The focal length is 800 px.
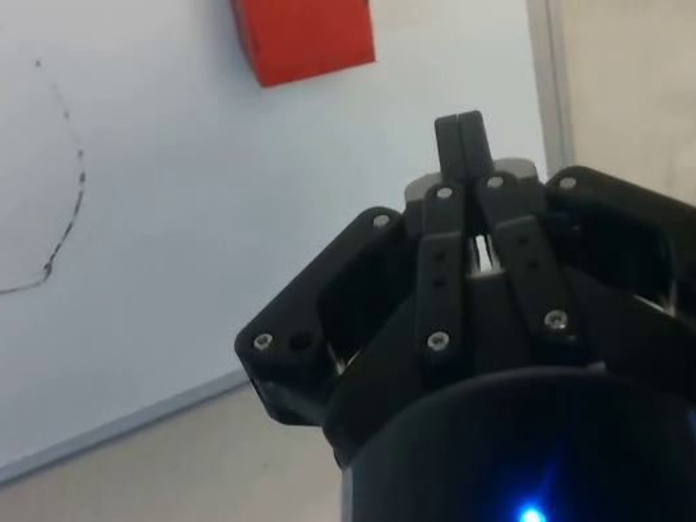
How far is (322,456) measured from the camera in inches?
21.58

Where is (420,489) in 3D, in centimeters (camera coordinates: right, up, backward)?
(1.0, -3.1, -10.9)

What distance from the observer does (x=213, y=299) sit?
444 millimetres

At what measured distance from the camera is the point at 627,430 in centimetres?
10.8

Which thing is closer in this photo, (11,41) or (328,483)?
(11,41)

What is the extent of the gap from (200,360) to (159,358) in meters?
0.023

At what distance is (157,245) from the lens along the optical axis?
16.33 inches

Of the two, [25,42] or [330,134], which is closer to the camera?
[25,42]

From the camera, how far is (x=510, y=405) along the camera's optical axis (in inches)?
4.50

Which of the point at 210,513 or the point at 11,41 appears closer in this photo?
the point at 11,41

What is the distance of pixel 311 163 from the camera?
1.344 ft

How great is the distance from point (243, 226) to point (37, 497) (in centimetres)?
22.5

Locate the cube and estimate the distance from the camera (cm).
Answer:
(297, 3), 31.0 cm

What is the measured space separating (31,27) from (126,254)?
121mm

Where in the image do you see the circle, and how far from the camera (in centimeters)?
[57,171], 37.7 centimeters

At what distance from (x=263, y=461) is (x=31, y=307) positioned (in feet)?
0.632

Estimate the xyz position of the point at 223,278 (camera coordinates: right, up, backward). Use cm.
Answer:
(-6.7, -0.9, -43.8)

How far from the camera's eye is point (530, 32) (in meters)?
0.406

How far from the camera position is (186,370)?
1.543 feet
